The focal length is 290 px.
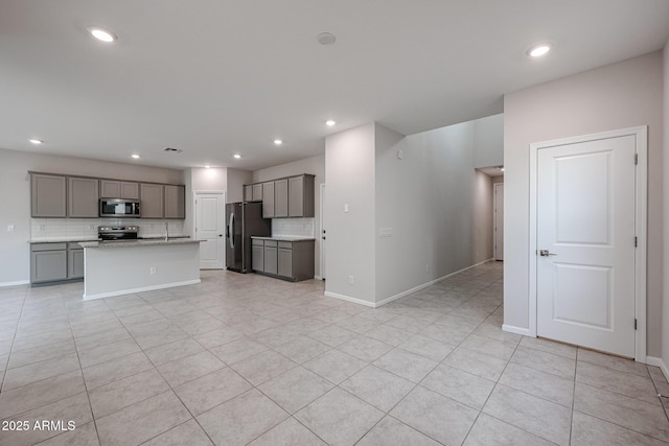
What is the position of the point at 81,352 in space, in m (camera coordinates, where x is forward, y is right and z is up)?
(2.78, -2.47, -1.27)

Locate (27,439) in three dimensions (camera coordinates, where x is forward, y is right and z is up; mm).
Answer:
(1670, -1797, -1267)

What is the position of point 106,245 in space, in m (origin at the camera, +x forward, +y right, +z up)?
(4.61, -3.69, -0.37)

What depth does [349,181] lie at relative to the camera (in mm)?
4492

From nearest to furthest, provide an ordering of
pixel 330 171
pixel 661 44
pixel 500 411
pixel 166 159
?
pixel 500 411, pixel 661 44, pixel 330 171, pixel 166 159

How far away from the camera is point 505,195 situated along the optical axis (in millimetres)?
3270

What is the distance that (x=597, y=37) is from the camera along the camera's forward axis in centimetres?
229

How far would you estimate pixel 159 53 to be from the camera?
8.18ft

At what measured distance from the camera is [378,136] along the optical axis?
4277 mm

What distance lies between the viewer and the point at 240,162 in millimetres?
7129

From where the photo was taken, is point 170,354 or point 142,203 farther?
point 142,203

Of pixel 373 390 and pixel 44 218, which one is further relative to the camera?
pixel 44 218

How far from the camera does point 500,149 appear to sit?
729 cm

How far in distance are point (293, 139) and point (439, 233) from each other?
3459 mm

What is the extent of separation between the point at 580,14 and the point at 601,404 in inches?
108

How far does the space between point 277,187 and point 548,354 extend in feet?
18.8

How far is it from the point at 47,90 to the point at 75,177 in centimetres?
387

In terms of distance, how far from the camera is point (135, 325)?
3.51 metres

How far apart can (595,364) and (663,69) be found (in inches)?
103

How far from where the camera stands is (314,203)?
21.1 feet

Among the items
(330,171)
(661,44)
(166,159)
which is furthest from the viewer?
(166,159)

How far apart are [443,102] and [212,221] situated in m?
6.34

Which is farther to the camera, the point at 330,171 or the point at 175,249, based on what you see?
the point at 175,249
